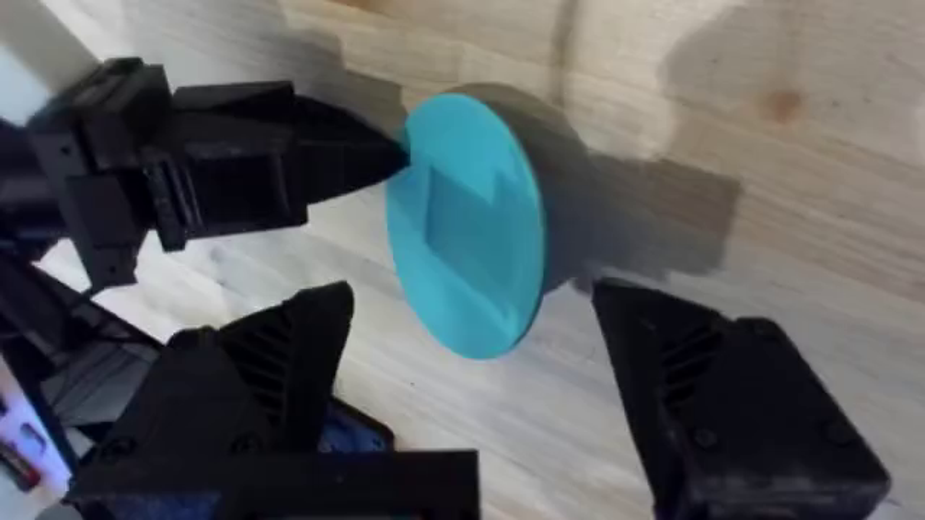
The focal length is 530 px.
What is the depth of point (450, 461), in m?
0.10
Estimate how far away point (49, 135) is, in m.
0.17
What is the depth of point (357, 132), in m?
0.24
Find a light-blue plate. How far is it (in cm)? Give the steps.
Location: (467, 223)
Edges: (466, 96), (466, 356)
Apparent size = 356 - 96 = 260 px
Actual size: about 11.1 cm
Depth = focal length * actual size / apparent size = 530 * 11.1 / 260 = 22.6 cm
